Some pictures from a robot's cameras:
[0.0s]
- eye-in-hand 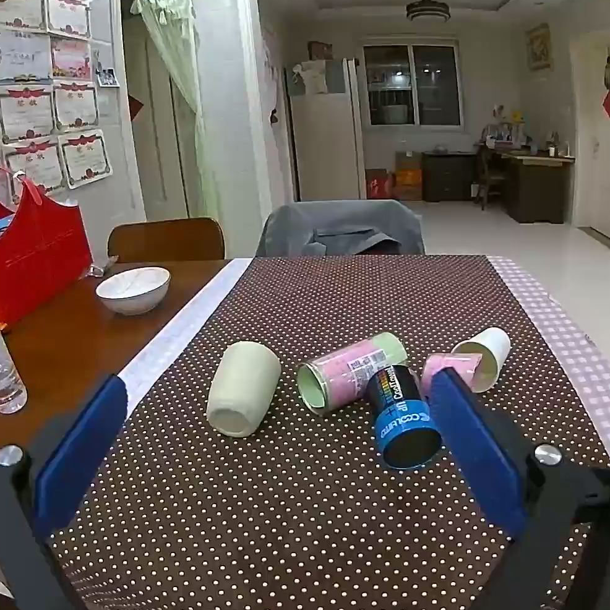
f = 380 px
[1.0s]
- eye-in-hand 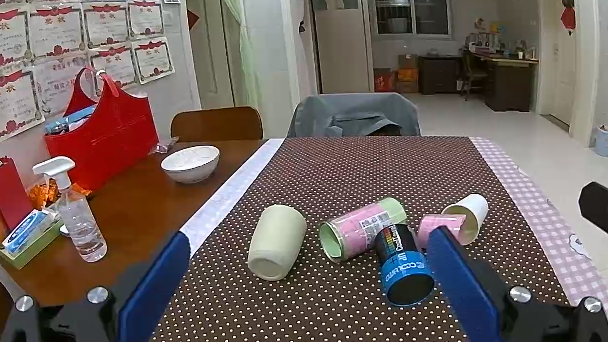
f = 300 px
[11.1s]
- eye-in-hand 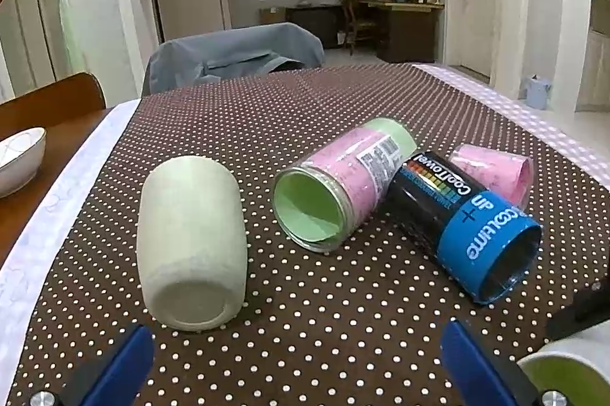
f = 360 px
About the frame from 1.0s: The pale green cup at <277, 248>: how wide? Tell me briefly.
I'd put it at 7.2 centimetres.
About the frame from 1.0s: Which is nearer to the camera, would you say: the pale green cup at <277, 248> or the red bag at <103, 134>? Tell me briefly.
Looks like the pale green cup.
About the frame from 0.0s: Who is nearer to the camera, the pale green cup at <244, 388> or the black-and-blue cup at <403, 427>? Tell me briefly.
The nearer one is the black-and-blue cup.
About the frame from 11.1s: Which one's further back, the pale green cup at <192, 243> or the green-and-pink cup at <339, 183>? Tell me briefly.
I'd go with the green-and-pink cup.
